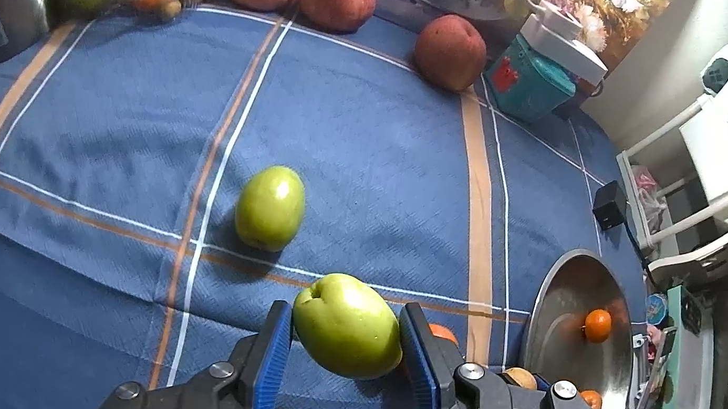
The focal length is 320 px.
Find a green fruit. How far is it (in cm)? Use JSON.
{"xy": [347, 326], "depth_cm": 10.9}
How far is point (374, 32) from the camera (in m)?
0.31
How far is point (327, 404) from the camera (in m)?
0.17
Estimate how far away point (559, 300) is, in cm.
26.4
